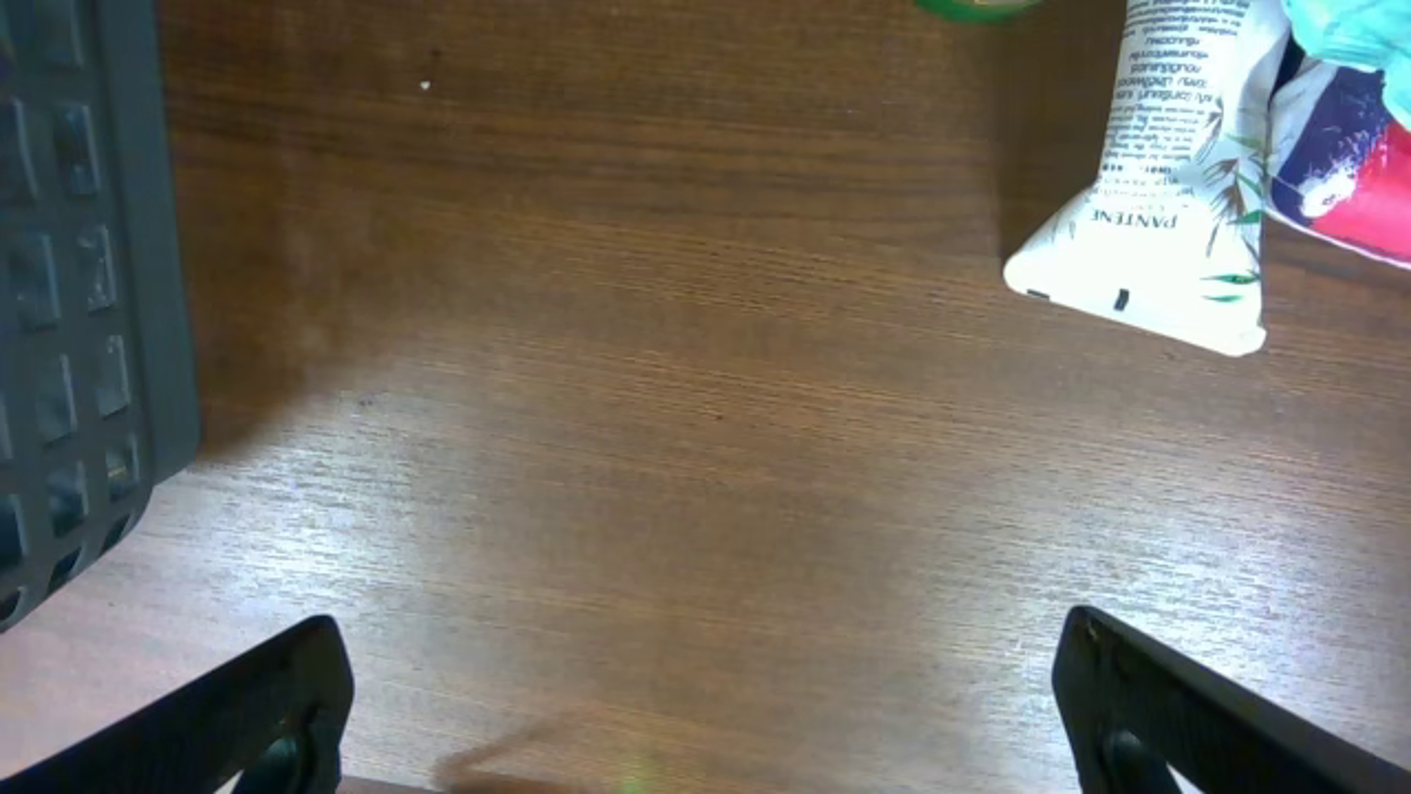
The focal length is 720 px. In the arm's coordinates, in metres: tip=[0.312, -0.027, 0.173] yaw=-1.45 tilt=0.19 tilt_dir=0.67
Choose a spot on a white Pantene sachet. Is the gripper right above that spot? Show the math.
White Pantene sachet: pixel (1143, 254)
Spot straight below the gripper: (753, 347)
Error right in the image ≈ 0.112 m
Error up in the image ≈ 0.042 m
Image right, in the arm's axes = (cos(yaw), sin(yaw)) = (cos(-1.45), sin(-1.45)) = (0.121, -0.993)
Image up, in the arm's axes = (-sin(yaw), cos(yaw)) = (0.993, 0.121)
Move = error right × image right + error up × image up = 0.112 × (0.121, -0.993) + 0.042 × (0.993, 0.121) = (0.055, -0.106) m
New position = tip + move = (0.312, -0.027) + (0.055, -0.106) = (0.367, -0.133) m
Length of the move = √(0.055² + (-0.106)²) = 0.119 m
Lined up (within 0.02 m)? 0.119 ≥ 0.02, so no
